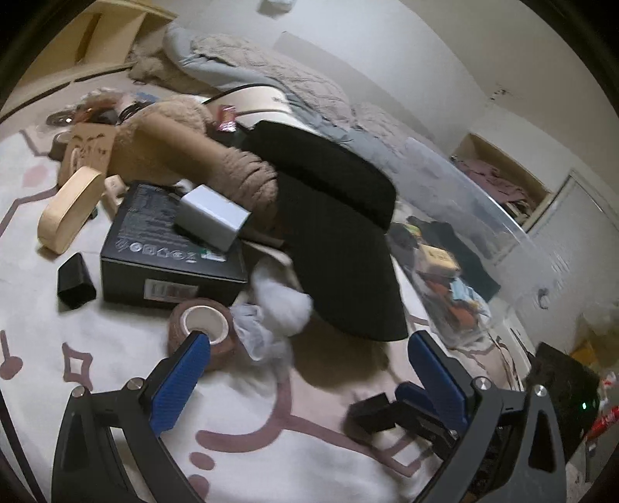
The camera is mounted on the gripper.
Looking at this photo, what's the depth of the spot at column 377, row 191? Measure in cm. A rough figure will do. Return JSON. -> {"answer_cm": 19}
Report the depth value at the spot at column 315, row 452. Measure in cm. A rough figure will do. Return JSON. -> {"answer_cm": 12}
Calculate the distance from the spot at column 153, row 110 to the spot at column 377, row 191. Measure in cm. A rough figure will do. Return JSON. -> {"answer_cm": 25}
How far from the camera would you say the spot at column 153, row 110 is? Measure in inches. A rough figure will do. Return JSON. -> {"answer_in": 7}
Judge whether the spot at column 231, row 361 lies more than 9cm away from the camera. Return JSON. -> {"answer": true}
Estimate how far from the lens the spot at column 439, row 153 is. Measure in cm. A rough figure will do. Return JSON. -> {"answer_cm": 107}
